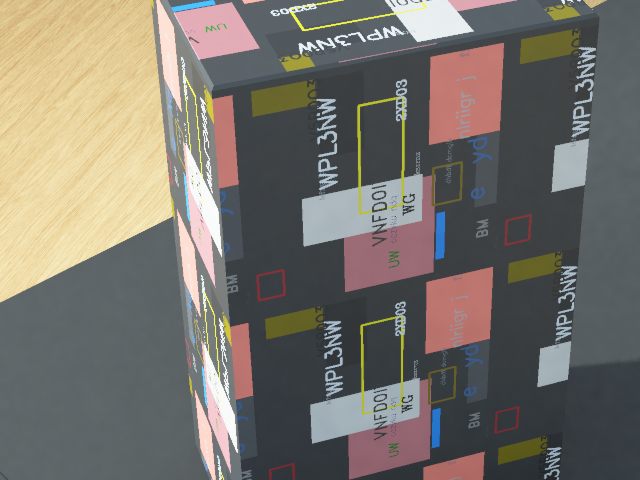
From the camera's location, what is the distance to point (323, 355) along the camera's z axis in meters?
0.394

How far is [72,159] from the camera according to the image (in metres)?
2.972

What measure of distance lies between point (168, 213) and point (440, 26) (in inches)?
97.71

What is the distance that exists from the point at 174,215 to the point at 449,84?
0.099m

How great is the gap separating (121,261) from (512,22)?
0.233m

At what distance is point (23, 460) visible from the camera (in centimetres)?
47.7

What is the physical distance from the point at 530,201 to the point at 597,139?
0.757ft

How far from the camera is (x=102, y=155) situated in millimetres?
2980

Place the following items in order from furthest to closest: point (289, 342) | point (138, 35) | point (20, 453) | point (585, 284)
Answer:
1. point (138, 35)
2. point (585, 284)
3. point (20, 453)
4. point (289, 342)

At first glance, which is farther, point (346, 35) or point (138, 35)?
point (138, 35)

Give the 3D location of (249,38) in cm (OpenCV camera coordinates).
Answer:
(-1.6, -4.5, 35.7)

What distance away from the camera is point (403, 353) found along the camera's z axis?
1.321 feet

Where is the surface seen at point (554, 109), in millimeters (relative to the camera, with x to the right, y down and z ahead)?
(55, -31, 373)

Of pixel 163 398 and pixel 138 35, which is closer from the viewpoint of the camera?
pixel 163 398

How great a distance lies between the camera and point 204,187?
37.3cm

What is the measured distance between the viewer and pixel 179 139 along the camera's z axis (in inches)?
15.45

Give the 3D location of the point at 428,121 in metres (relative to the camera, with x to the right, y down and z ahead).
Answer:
(0.025, -0.027, 0.364)

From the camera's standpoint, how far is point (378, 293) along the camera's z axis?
38.8cm

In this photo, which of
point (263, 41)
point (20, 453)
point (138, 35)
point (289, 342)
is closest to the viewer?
point (263, 41)

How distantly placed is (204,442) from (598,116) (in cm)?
24.1

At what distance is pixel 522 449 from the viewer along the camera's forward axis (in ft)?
1.437

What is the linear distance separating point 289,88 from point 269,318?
63 millimetres
